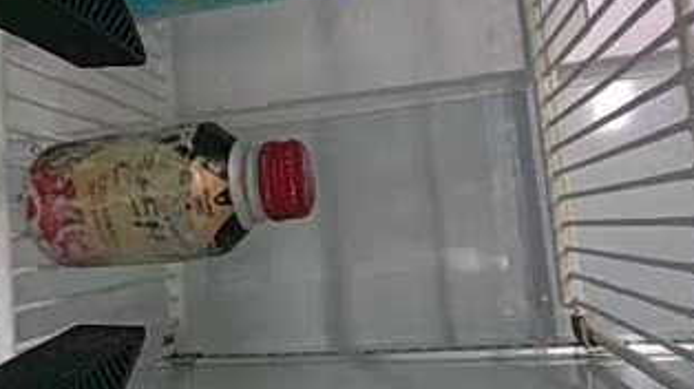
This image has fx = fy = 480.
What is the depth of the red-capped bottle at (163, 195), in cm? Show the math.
Actual size ~ 13.2 cm
Edge pixels: (26, 216), (312, 173)
Size in the image = sqrt((312 - 26)**2 + (216 - 173)**2) = 289 px
Distance from the camera = focal length * actual size / size in the image = 480 * 13.2 / 289 = 21.9 cm
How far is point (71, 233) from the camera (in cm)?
21.4
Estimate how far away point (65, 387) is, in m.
0.12
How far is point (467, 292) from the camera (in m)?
0.34
